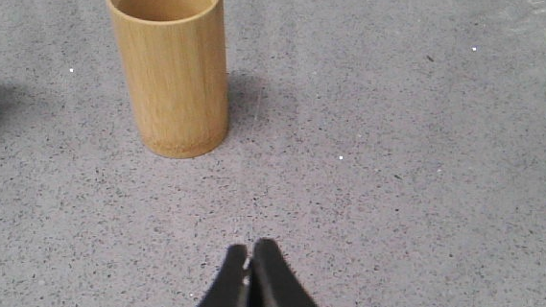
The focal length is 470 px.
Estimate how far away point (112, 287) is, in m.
0.314
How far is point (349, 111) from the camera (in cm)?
43.6
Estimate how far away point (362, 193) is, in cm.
37.0
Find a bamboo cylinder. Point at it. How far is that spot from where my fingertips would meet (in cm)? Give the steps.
Where the fingertips would meet: at (261, 278), depth ≈ 11.7 cm
Bamboo cylinder: at (166, 6), depth ≈ 36.8 cm
Ahead = object depth - fingertip depth = 36.8 - 11.7 = 25.1 cm
Right of the fingertips ≈ -6.7 cm
Down from the fingertips ≈ -14.3 cm
Straight-line distance = sqrt(ahead^2 + right^2 + down^2) = sqrt(25.1^2 + (-6.7)^2 + (-14.3)^2) = 29.7 cm
